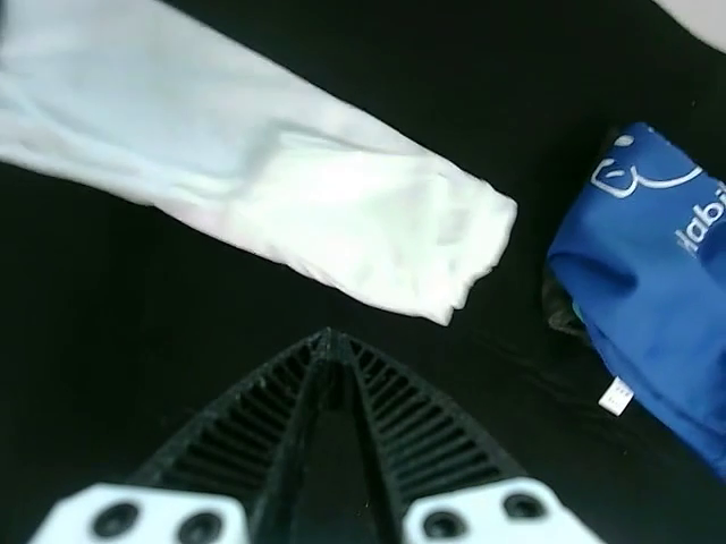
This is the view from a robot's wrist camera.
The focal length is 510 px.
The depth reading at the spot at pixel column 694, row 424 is 0.292 m.
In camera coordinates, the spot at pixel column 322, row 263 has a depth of 0.320 m.
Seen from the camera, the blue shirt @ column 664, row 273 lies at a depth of 0.291 m.
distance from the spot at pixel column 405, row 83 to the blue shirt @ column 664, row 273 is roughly 0.197 m
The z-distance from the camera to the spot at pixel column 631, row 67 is 0.366 m.
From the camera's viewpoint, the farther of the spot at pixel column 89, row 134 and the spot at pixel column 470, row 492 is the spot at pixel column 89, row 134.
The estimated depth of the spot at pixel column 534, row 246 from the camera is 0.345 m.
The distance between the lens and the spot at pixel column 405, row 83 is 0.339 m.
